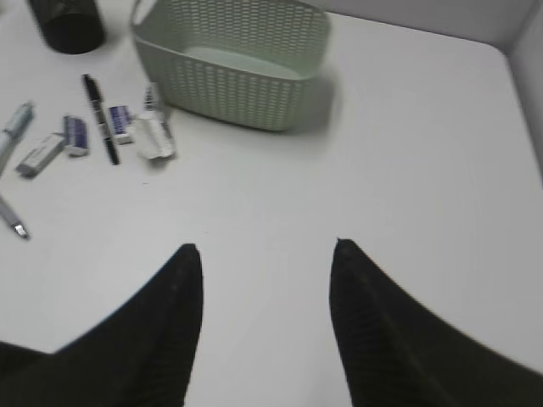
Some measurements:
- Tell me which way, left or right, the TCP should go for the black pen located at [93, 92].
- Left
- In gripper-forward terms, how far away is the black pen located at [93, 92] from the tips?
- 0.388 m
